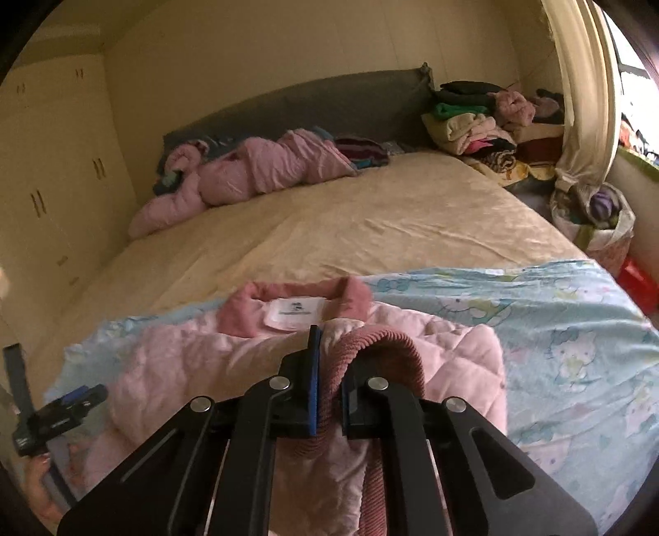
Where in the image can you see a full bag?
(593, 218)

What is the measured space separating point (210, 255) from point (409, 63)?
1868 millimetres

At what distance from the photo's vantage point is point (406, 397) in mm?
68

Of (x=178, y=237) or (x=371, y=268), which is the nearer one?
(x=371, y=268)

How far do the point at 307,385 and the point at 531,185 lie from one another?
1.54 m

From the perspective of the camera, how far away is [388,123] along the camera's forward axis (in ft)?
4.76

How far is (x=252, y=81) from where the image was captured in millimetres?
1481

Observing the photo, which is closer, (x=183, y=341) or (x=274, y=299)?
(x=183, y=341)

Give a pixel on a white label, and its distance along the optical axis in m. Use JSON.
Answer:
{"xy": [295, 309], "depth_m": 0.390}

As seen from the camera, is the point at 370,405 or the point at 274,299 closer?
the point at 370,405

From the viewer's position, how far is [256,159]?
1063 mm

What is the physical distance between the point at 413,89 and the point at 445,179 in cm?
99.9

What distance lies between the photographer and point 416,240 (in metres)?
0.55

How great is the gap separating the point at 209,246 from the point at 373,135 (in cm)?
128.2

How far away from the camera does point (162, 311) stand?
51.3 cm

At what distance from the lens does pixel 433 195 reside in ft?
2.47

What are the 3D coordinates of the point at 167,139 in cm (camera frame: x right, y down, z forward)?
(-134.9, -110.5, 160.9)

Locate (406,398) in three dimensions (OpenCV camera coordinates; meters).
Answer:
(0.024, 0.039, 0.068)

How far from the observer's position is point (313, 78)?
4.801 ft

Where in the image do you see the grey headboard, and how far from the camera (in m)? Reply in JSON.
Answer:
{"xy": [330, 102], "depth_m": 1.438}
